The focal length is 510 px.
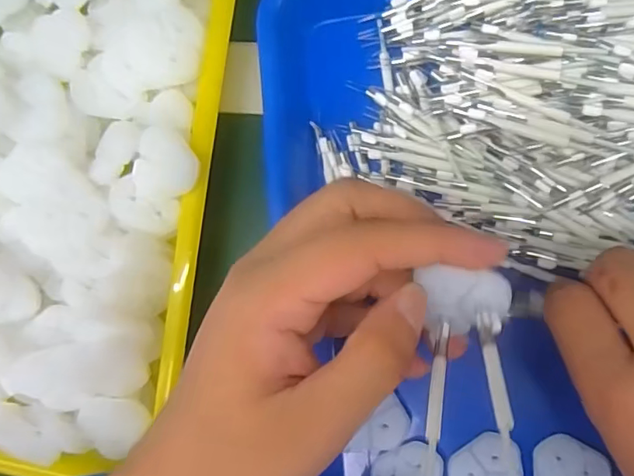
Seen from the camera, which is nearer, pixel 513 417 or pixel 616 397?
pixel 616 397

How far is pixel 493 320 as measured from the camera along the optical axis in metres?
0.176

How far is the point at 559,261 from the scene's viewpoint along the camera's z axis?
230 mm

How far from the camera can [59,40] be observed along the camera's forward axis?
11.60 inches

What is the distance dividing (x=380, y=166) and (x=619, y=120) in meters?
0.116

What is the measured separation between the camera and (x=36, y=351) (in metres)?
0.278

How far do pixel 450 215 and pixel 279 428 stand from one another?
137 mm

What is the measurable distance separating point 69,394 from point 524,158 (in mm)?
257

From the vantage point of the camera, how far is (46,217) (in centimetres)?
28.2

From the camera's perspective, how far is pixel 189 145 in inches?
10.74

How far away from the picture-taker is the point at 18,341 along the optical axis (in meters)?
0.279

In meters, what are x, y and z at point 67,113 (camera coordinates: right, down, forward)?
(-0.125, -0.063, 0.287)

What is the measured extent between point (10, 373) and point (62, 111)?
0.445ft

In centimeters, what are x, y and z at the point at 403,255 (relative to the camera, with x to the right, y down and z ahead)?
(3.0, 0.6, 16.5)

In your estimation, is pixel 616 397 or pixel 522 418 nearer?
pixel 616 397

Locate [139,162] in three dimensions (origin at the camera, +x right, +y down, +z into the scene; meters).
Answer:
(-0.088, -0.038, 0.277)

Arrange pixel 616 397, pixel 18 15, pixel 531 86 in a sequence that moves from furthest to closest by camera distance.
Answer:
1. pixel 18 15
2. pixel 531 86
3. pixel 616 397

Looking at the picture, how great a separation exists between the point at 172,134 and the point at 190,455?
0.538 ft

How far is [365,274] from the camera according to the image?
0.167 metres

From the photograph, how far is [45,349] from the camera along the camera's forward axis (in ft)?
0.907

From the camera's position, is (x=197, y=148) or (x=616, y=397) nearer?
(x=616, y=397)

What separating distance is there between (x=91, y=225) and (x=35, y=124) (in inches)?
2.22

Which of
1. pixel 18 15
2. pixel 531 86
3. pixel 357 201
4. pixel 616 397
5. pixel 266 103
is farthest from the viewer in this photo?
pixel 18 15
